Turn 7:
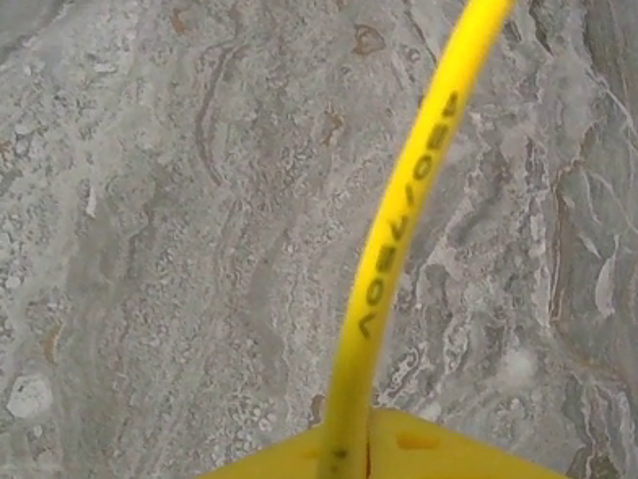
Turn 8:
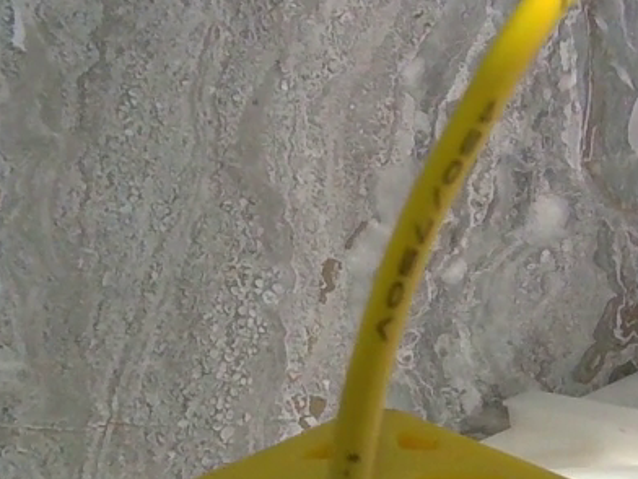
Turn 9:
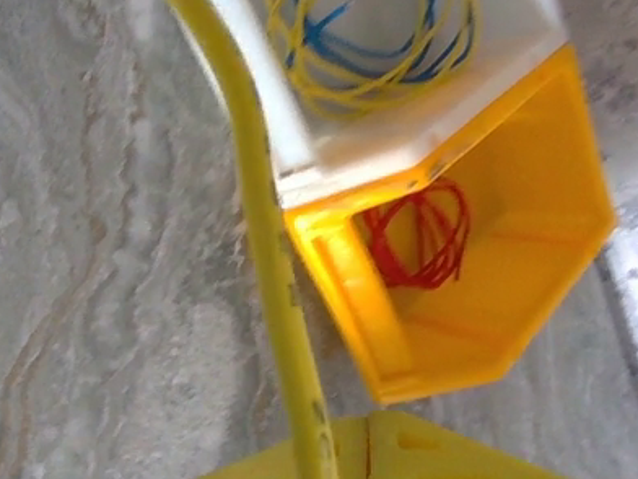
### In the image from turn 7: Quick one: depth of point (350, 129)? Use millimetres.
232 millimetres.

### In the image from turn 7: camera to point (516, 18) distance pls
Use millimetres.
292 millimetres.

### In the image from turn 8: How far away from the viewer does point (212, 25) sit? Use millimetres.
157 millimetres.

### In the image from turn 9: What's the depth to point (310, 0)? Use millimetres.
298 millimetres.

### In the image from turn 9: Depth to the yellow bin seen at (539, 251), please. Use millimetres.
379 millimetres.

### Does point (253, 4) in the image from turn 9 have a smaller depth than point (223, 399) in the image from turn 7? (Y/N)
N.

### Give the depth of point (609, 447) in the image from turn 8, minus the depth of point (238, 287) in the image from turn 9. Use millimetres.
-157 millimetres.

